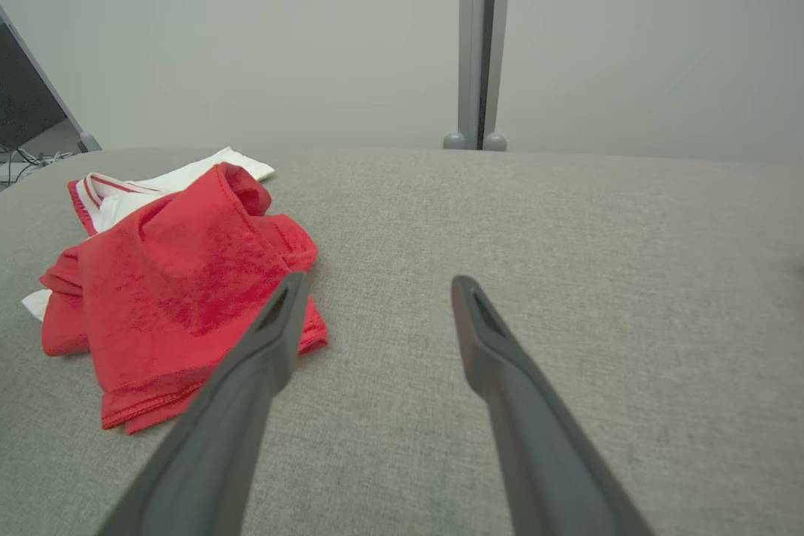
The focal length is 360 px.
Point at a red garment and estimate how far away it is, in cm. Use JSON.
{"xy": [164, 284], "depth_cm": 19.0}
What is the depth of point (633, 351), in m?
0.18
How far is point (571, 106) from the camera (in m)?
0.54
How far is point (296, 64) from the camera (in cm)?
62.4
